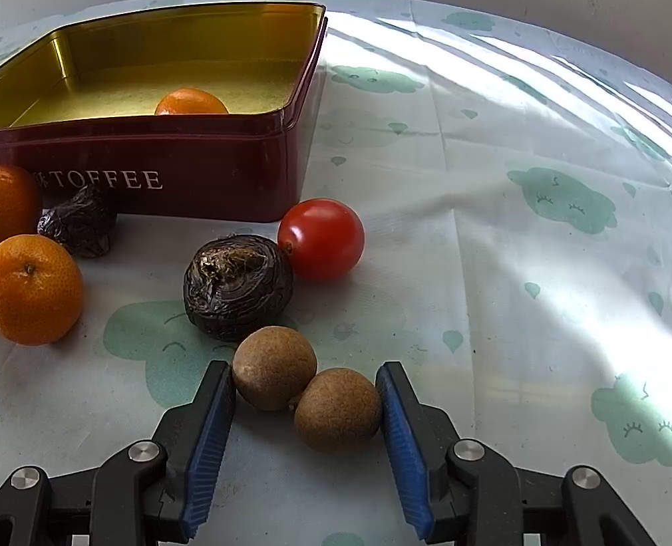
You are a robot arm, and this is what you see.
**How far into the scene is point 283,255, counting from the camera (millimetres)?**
135 millimetres

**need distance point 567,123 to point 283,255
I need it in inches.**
9.9 inches

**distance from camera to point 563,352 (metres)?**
0.139 metres

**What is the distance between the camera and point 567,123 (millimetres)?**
258 millimetres

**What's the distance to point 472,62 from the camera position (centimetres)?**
31.3 centimetres

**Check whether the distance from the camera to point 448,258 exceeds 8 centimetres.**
yes

